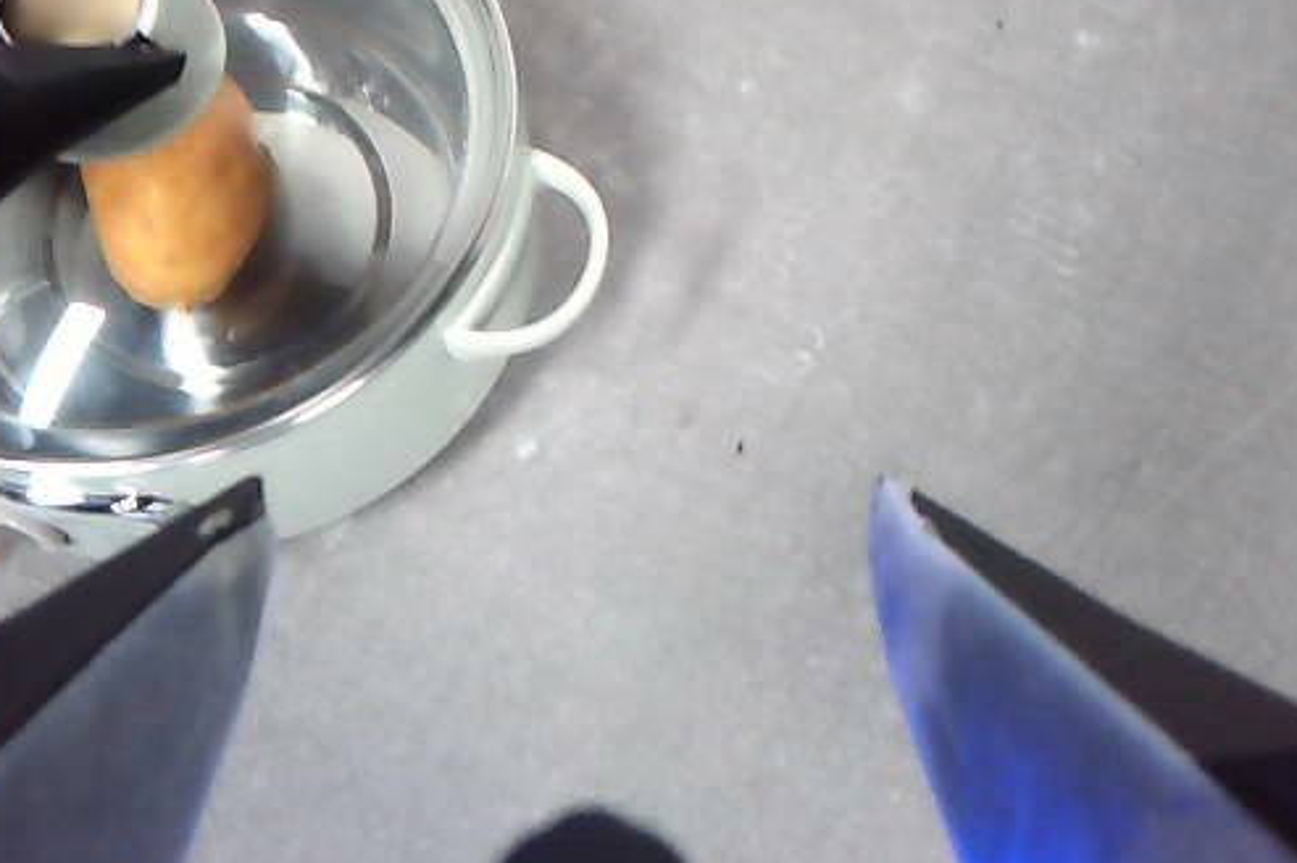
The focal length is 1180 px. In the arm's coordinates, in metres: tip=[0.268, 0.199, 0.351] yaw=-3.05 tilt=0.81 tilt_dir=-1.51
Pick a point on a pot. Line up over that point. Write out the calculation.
Pot: at (369, 417)
Spot straight below the gripper: (531, 732)
Gap right in the image ~ -0.053 m
Gap up in the image ~ 0.082 m
Image right, in the arm's axes = (cos(yaw), sin(yaw)) = (cos(-3.05), sin(-3.05)) = (-0.996, -0.091)
Image up, in the arm's axes = (-sin(yaw), cos(yaw)) = (0.091, -0.996)
Move = gap right * image right + gap up * image up = -0.053 * (-0.996, -0.091) + 0.082 * (0.091, -0.996) = (0.060, -0.077) m
Target = tip + move = (0.268, 0.199) + (0.060, -0.077) = (0.328, 0.122) m
Distance to move = sqrt(0.060**2 + (-0.077)**2) = 0.098 m
Lined up already (within 0.02 m)? 0.098 >= 0.02, so no
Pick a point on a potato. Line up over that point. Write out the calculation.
Potato: at (182, 196)
Spot straight below the gripper: (531, 732)
Gap right in the image ~ -0.121 m
Gap up in the image ~ 0.160 m
Image right, in the arm's axes = (cos(yaw), sin(yaw)) = (cos(-3.05), sin(-3.05)) = (-0.996, -0.091)
Image up, in the arm's axes = (-sin(yaw), cos(yaw)) = (0.091, -0.996)
Move = gap right * image right + gap up * image up = -0.121 * (-0.996, -0.091) + 0.160 * (0.091, -0.996) = (0.135, -0.148) m
Target = tip + move = (0.268, 0.199) + (0.135, -0.148) = (0.403, 0.051) m
Distance to move = sqrt(0.135**2 + (-0.148)**2) = 0.200 m
Lined up already (within 0.02 m)? 0.200 >= 0.02, so no
